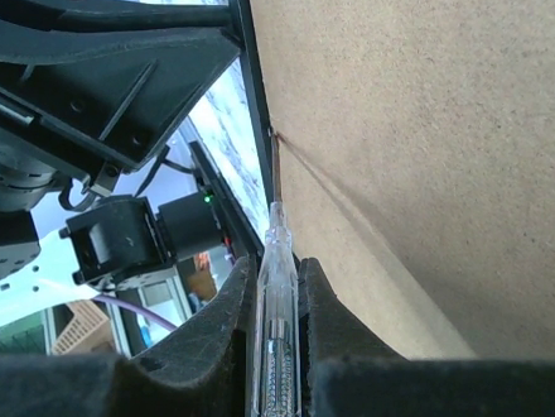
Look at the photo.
Of the spot at 283,162 and the spot at 9,297, is the latter farther from the camera? Answer yes or no. Yes
What's the depth of the spot at 524,25 in this frame? ~0.072 meters
is the spot at 502,137 nearer to camera compared to the spot at 430,392
Answer yes or no. No
At what distance from the camera does the spot at 135,248 appear? ~0.473 meters
For this image, determine the depth of the spot at 548,46. ~0.069 meters
Could you tell me how far apart the spot at 430,392 and the spot at 135,248 really are? ~0.464 meters
Measure how far the spot at 502,137 and the spot at 548,46 are from each other. ~0.019 meters
